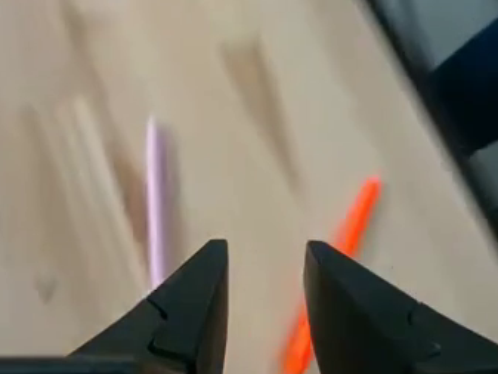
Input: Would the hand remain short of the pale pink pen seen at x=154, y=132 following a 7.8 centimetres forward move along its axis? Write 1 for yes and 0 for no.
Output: 1
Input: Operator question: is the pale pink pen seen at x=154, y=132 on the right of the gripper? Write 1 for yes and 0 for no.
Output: 0
